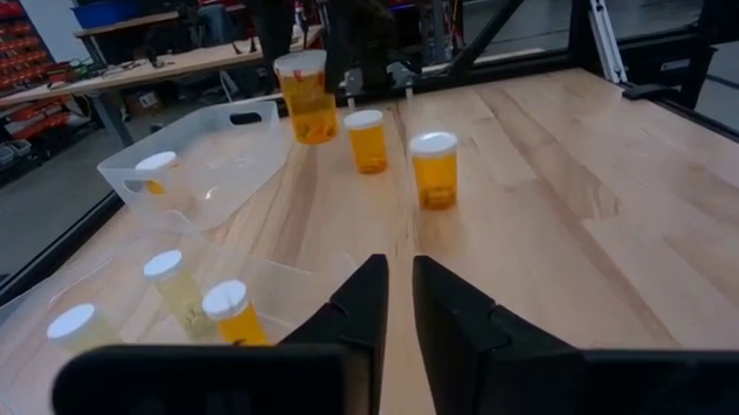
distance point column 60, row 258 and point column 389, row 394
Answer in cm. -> approx 40.8 centimetres
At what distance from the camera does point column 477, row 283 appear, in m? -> Depth: 0.287 metres.
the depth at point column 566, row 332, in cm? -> About 23.9 centimetres from the camera.
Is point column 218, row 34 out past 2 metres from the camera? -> Yes.
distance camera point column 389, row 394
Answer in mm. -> Approximately 224 millimetres.
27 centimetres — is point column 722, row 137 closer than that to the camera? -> No.
